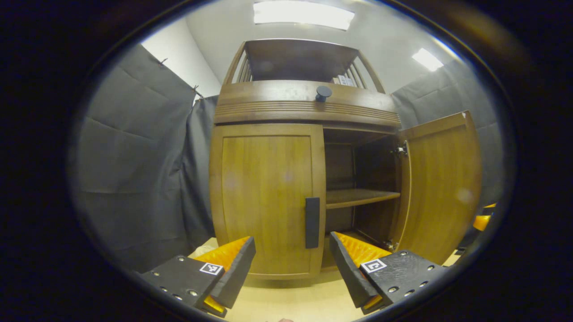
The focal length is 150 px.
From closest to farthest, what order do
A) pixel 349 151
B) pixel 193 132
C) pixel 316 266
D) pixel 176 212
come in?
1. pixel 316 266
2. pixel 349 151
3. pixel 176 212
4. pixel 193 132

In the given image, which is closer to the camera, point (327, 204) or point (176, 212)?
point (327, 204)

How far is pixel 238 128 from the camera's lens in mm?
336

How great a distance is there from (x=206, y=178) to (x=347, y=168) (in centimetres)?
104.8

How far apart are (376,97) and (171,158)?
52.49 inches

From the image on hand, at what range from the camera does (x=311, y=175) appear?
13.25 inches

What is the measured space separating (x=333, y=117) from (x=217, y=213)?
0.41 metres

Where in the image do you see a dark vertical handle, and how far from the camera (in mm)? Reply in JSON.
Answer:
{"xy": [312, 222], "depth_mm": 308}

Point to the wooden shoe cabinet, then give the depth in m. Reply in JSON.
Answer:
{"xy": [304, 104], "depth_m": 0.351}

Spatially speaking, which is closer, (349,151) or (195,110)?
(349,151)

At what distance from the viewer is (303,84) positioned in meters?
0.36

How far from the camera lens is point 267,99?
13.77 inches

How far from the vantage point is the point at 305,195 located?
1.082 ft

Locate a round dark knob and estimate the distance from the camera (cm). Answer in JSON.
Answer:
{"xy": [323, 93], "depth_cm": 33.0}

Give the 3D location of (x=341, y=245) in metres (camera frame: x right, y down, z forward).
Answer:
(0.054, 0.091, 0.111)

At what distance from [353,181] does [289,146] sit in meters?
0.41

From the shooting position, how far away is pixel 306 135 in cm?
34.5

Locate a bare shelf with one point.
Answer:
[360,196]

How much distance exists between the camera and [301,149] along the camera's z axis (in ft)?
1.12

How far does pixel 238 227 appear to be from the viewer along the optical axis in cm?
31.3

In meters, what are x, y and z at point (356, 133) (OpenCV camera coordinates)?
(0.216, -0.104, 0.391)
